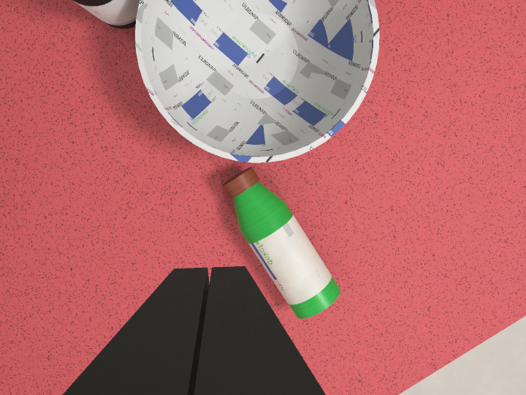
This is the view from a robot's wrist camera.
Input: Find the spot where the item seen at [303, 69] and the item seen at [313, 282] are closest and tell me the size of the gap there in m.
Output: 0.023
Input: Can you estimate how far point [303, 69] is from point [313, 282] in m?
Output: 0.180
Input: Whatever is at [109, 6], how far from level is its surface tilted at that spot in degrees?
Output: 90
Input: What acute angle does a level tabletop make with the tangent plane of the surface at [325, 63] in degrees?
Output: 49
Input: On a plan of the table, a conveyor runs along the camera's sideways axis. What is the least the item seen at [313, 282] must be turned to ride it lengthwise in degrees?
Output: 58
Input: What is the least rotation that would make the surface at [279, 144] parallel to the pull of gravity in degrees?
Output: 22
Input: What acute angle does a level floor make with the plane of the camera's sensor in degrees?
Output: 8
